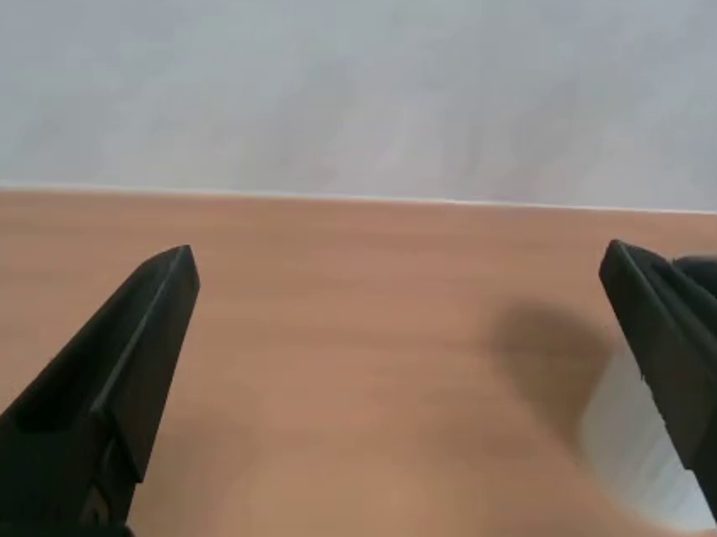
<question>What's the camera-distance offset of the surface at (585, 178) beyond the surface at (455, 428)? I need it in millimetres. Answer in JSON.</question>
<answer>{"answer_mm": 384}</answer>
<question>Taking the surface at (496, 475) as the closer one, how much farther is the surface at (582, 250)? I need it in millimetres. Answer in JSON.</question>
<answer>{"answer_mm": 343}</answer>
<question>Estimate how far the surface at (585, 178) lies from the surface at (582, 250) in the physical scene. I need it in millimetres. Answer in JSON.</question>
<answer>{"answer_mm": 156}</answer>
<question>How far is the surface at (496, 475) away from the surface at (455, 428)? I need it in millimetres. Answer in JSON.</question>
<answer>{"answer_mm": 62}</answer>
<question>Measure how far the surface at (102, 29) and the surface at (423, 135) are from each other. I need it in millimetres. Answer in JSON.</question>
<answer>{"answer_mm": 490}</answer>
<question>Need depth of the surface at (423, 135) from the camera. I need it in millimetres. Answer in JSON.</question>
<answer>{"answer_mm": 882}</answer>
